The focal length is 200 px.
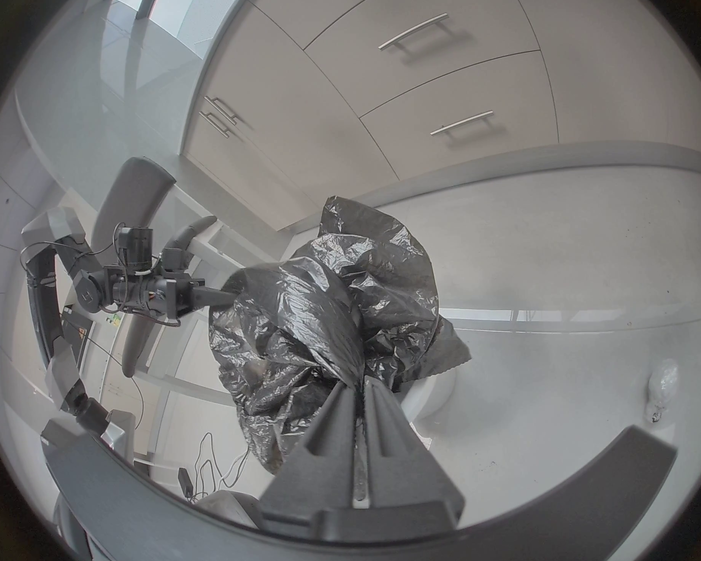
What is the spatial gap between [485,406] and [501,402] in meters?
0.029

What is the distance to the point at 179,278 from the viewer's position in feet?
0.714

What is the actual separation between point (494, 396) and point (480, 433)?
0.223 feet

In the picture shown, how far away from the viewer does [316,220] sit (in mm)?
982

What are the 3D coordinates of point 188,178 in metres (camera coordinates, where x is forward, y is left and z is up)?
(0.724, 0.796, 0.495)

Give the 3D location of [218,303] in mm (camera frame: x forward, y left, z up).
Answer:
(250, 189, -34)

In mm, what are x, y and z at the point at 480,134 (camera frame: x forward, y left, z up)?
(341, -307, 347)

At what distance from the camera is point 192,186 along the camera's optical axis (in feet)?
2.445

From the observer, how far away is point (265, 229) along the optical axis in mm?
1046

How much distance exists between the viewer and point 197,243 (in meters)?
0.282

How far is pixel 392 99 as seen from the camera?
351 mm

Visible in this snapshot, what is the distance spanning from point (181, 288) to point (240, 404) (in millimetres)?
163

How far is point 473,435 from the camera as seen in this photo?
0.791 feet

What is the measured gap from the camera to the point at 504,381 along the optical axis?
0.258 m

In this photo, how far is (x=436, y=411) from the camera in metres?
0.305

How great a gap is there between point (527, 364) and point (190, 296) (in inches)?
21.14
